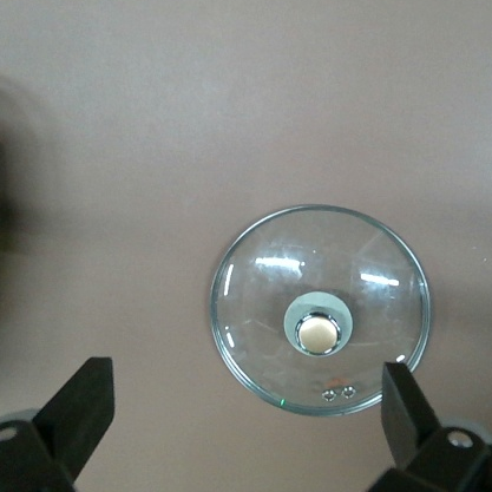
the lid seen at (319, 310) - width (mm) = 241
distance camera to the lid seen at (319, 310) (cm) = 45.6
